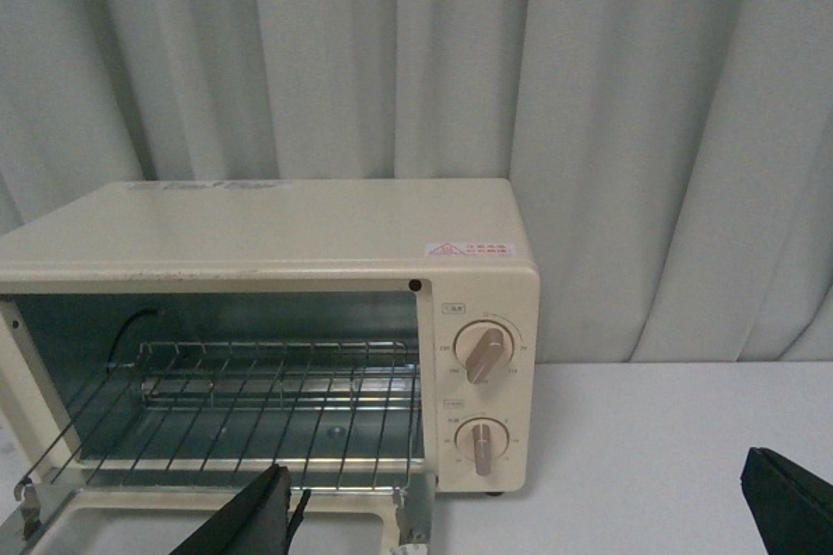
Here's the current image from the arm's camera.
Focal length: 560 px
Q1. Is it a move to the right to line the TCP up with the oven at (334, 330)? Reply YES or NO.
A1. NO.

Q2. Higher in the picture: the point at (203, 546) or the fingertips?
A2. The fingertips.

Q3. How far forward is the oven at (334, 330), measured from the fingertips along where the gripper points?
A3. About 382 millimetres.

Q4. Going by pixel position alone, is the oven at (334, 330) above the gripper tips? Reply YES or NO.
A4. YES.

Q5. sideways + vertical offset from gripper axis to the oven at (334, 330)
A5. 117 millimetres to the left, 181 millimetres down.

